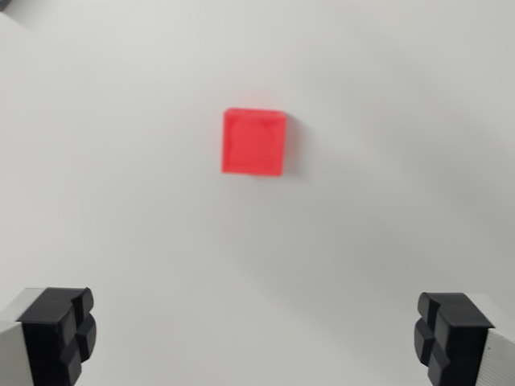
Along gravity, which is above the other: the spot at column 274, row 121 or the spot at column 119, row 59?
spot at column 274, row 121

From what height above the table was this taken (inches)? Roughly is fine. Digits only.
16

